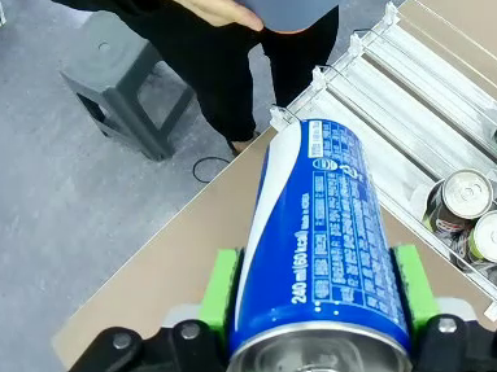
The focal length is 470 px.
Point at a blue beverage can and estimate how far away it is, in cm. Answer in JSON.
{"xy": [319, 338], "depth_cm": 9.8}
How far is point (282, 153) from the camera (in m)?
0.180
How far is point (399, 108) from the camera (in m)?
0.609
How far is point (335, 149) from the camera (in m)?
0.175
